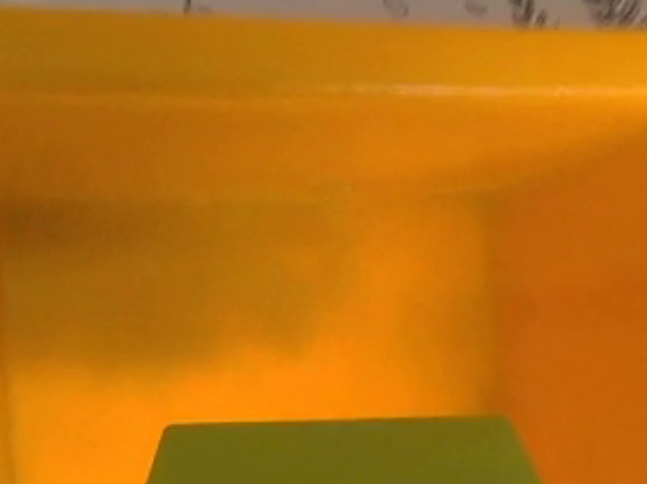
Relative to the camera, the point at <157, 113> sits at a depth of 0.107 m.
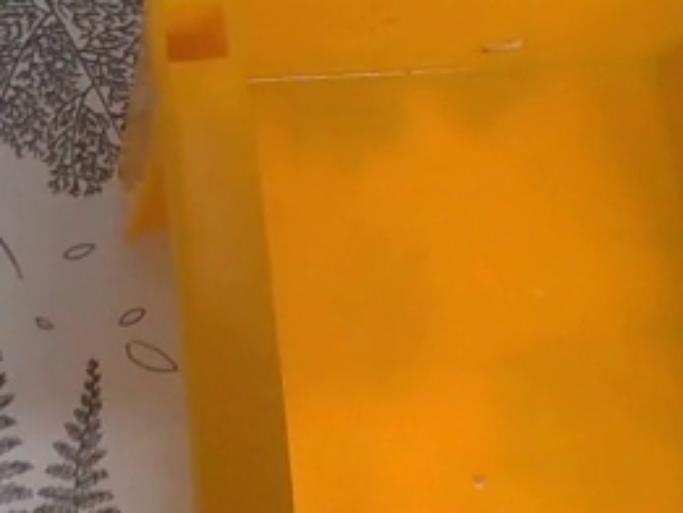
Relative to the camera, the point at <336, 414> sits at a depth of 0.186 m.
